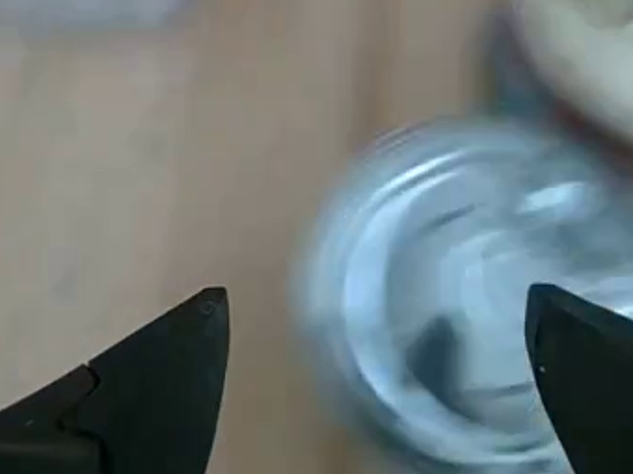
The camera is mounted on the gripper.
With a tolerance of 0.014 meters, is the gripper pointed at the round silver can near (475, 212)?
No

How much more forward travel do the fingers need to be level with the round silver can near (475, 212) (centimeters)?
3.8

